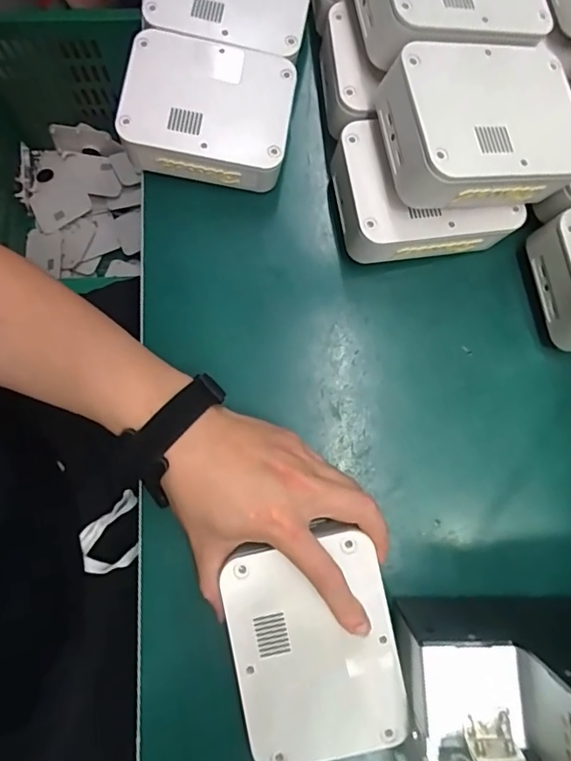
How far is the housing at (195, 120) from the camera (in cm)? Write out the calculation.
Edge pixels: (120, 93), (288, 130)
Physical span ≈ 13.6 cm
Apparent span = √((288 - 120)² + (130 - 93)²) = 172 px
Focal length ≈ 510 px
Distance from the camera = focal length · physical span / apparent span = 510 · 13.6 / 172 = 40.3 cm
